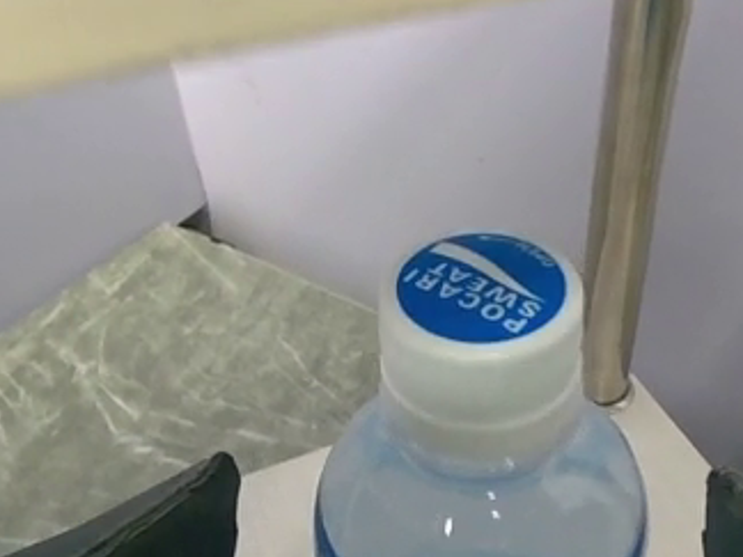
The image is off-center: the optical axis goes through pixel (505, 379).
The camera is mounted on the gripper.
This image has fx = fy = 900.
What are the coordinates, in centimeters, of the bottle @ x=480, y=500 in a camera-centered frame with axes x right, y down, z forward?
(-0.4, 1.9, 13.9)
